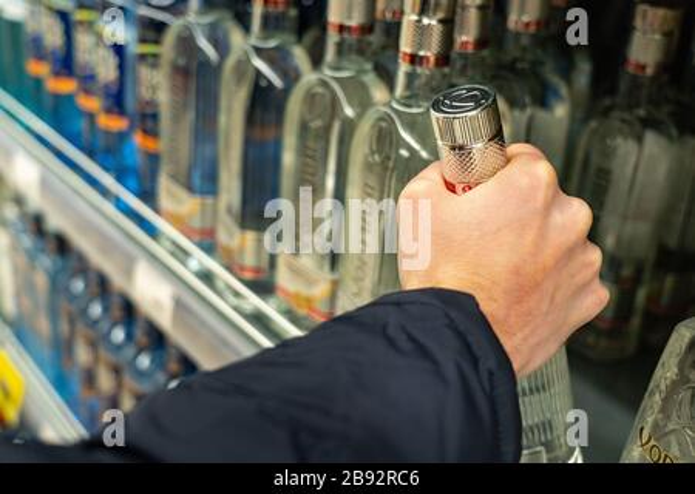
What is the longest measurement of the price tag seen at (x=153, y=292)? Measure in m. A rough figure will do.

Looks like 0.06 metres.

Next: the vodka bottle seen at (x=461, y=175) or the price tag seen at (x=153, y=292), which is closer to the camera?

The closer one is the vodka bottle.

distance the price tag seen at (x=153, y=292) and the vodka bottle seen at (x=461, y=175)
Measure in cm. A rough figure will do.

I get 49 centimetres.

